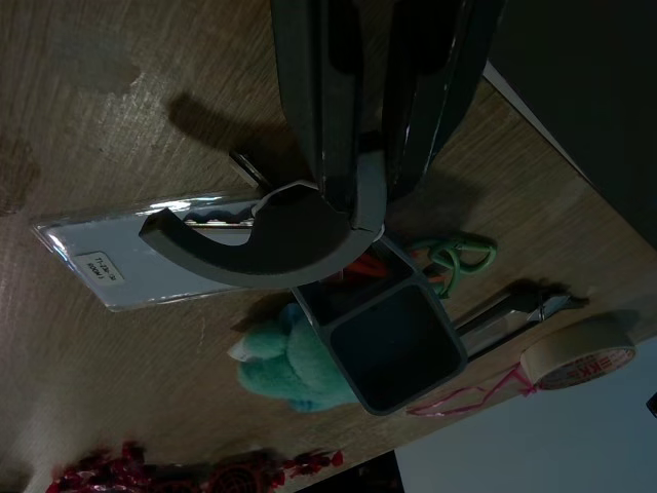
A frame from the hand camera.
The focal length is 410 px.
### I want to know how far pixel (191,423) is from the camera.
0.338 metres.

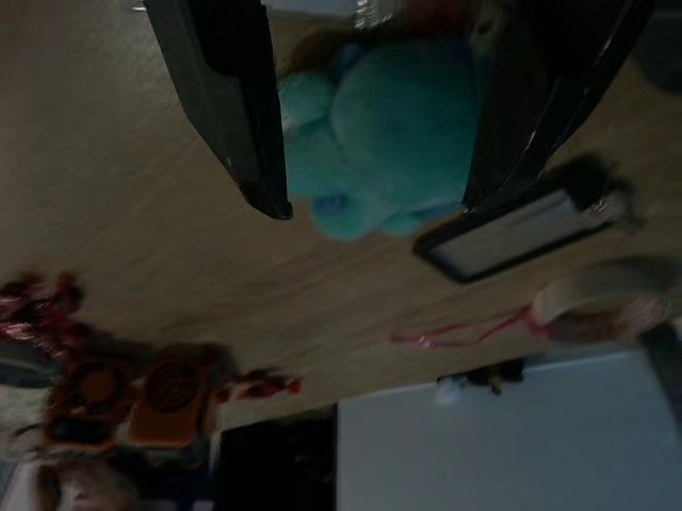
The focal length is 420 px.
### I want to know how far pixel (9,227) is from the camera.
0.257 metres.

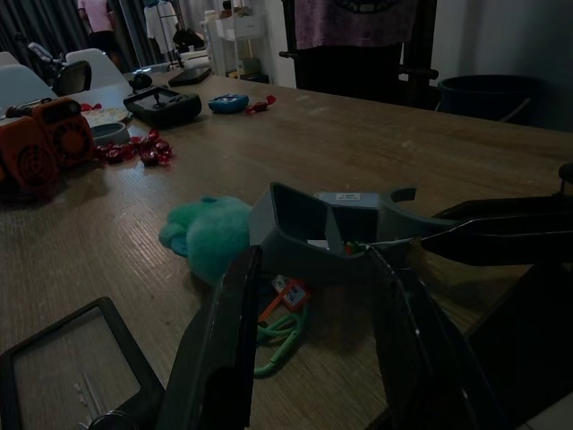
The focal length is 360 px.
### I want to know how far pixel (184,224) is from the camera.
0.255 metres.

